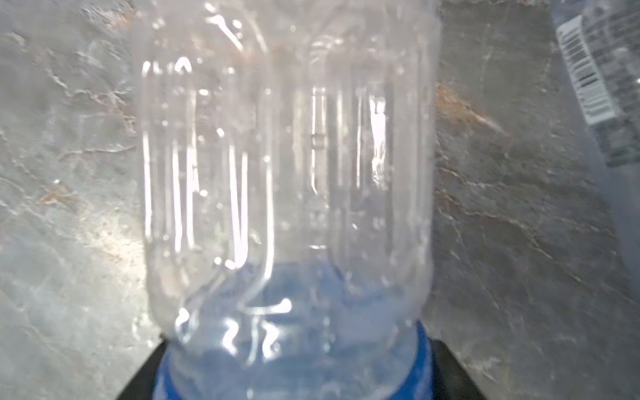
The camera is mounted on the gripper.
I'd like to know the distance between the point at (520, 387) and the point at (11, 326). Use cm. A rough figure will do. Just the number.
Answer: 21
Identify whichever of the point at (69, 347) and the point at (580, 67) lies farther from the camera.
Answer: point at (69, 347)
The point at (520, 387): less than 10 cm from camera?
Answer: no
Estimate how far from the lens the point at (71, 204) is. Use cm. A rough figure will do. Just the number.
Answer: 19
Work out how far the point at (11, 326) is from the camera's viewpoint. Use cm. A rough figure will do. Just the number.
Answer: 20
